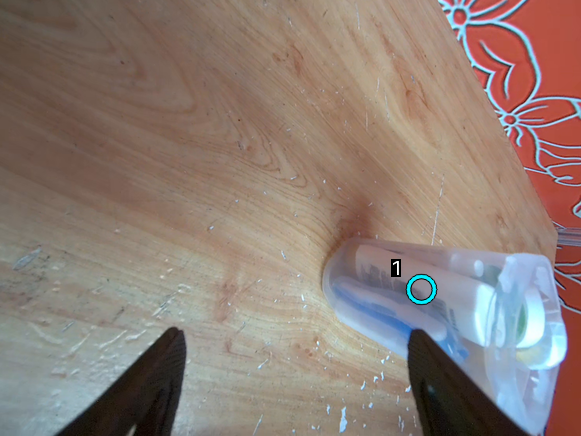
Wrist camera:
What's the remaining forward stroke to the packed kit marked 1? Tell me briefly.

Close to 0.060 m.

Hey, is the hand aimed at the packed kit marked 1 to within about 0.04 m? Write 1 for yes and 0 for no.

0

